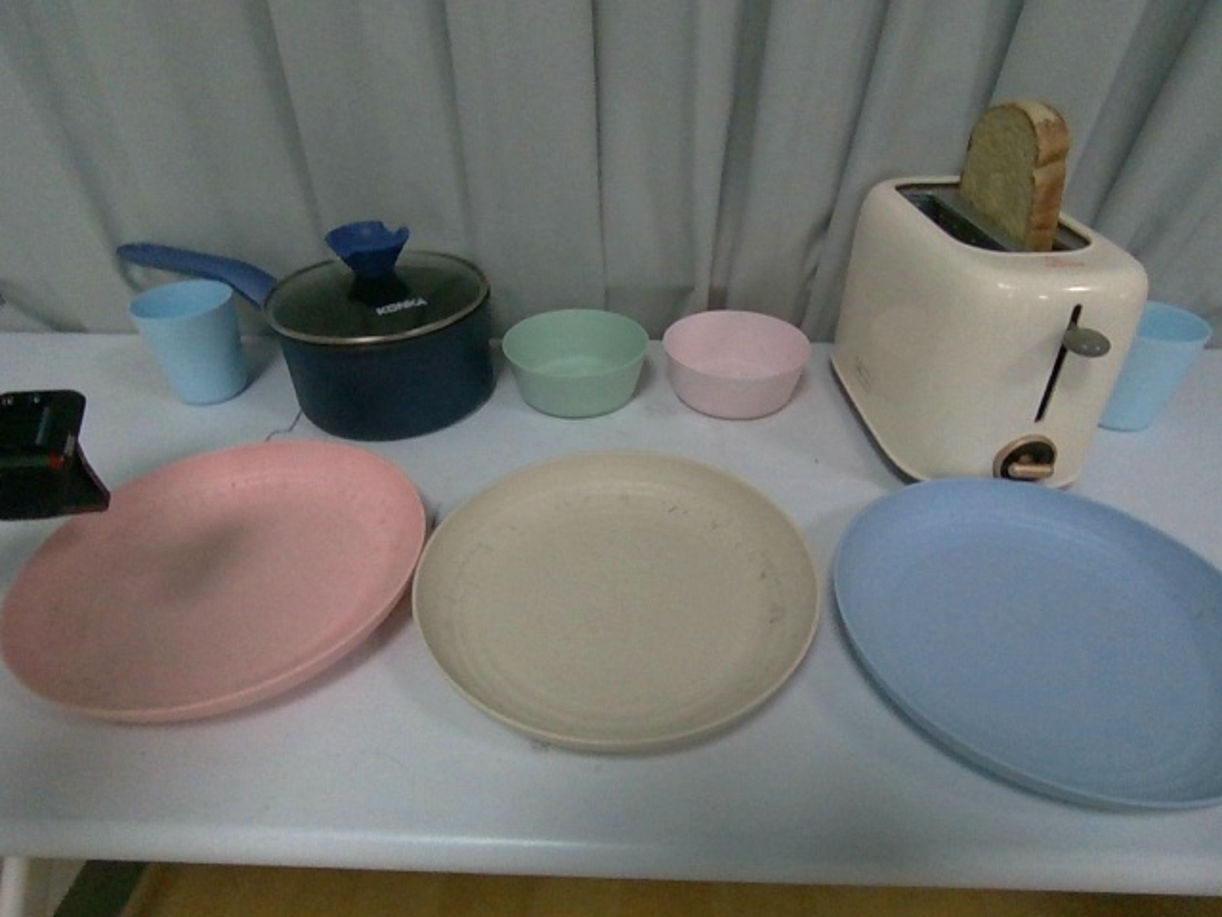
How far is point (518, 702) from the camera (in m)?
0.375
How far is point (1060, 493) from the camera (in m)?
0.490
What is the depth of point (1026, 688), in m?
0.390
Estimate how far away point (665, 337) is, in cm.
61.4
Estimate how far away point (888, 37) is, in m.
0.523
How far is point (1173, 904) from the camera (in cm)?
30.7
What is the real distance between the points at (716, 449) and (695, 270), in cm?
17.3
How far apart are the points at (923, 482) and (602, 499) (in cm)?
21.3
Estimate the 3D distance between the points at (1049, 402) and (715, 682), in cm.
27.6
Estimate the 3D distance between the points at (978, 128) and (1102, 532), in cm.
29.4
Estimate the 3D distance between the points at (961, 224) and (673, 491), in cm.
29.1
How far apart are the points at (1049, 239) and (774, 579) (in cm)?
29.4
